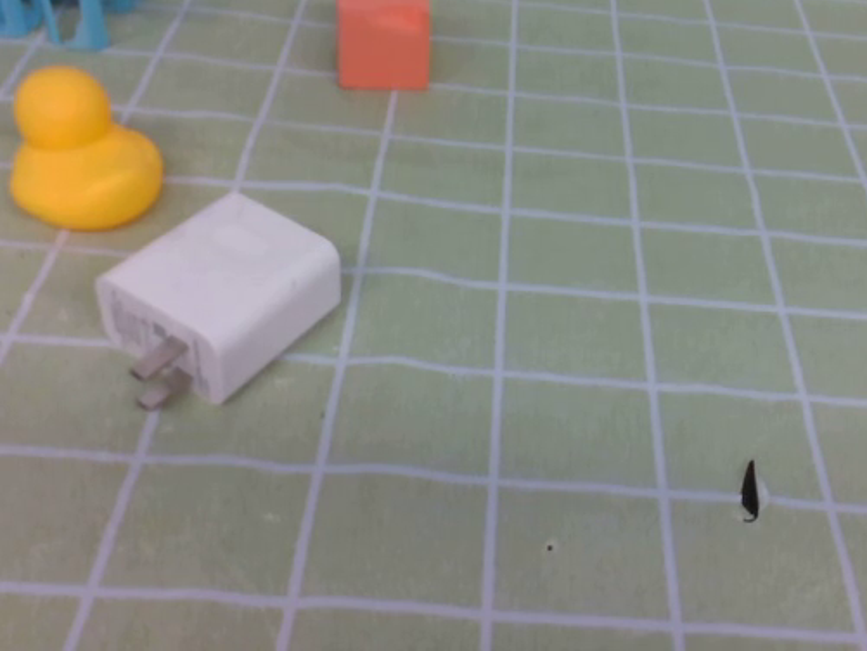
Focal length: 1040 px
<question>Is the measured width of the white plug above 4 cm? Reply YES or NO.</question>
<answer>YES.</answer>
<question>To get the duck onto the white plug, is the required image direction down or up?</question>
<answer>down</answer>
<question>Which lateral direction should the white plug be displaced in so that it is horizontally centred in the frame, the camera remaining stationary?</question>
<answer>right</answer>
